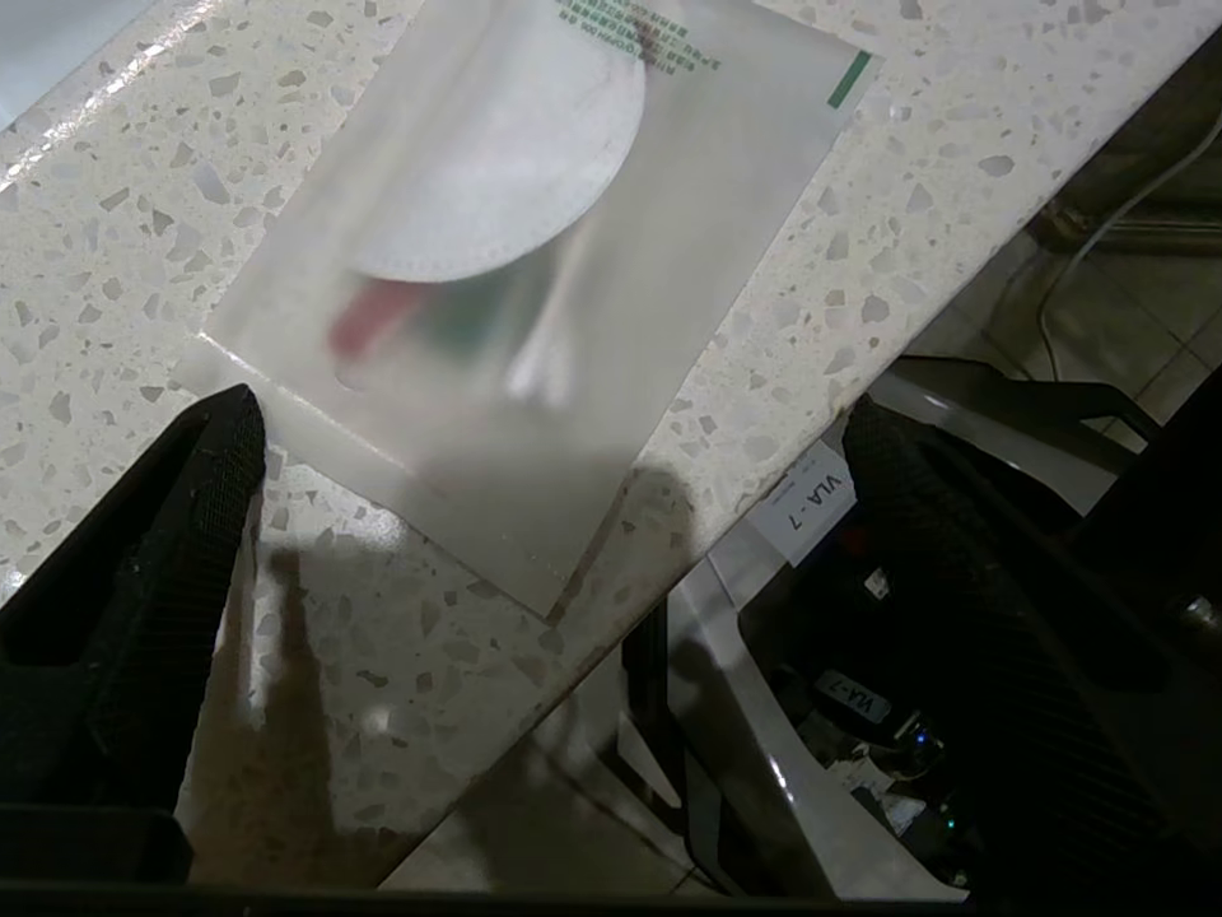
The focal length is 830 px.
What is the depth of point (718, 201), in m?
0.13
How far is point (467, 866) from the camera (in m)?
0.91
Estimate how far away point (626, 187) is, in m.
0.13
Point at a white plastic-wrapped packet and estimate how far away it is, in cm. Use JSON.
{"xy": [467, 316], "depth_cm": 13.1}
